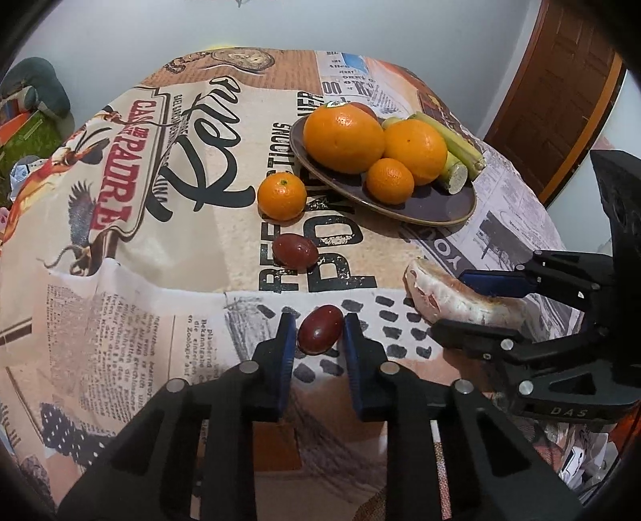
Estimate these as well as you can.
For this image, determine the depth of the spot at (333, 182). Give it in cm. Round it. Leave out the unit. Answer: 17
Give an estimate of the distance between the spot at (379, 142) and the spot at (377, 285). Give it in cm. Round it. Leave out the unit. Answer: 11
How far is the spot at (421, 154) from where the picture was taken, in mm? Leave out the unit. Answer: 178
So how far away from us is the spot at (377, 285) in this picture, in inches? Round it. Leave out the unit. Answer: 6
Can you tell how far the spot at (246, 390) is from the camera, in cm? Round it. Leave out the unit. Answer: 7
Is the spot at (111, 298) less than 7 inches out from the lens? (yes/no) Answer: Yes.
